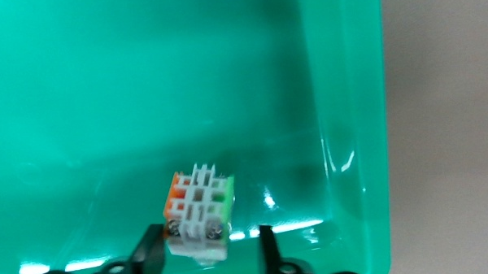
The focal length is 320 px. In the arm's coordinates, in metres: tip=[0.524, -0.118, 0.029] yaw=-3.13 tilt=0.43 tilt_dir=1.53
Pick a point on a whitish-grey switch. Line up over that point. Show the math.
Whitish-grey switch: at (201, 205)
Spot straight below the gripper: (210, 242)
Offset right in the picture ≈ -0.003 m
Offset up in the picture ≈ 0.024 m
Picture right, in the arm's axes = (cos(yaw), sin(yaw)) = (cos(-3.13), sin(-3.13)) = (-1.000, -0.012)
Picture up, in the arm's axes = (-sin(yaw), cos(yaw)) = (0.012, -1.000)
Move = offset right · picture right + offset up · picture up = -0.003 · (-1.000, -0.012) + 0.024 · (0.012, -1.000) = (0.003, -0.024) m
Target = tip + move = (0.524, -0.118) + (0.003, -0.024) = (0.527, -0.142) m
Distance to move = √(0.003² + (-0.024)²) = 0.024 m
Already lined up (within 0.02 m)? 0.024 ≥ 0.02, so no
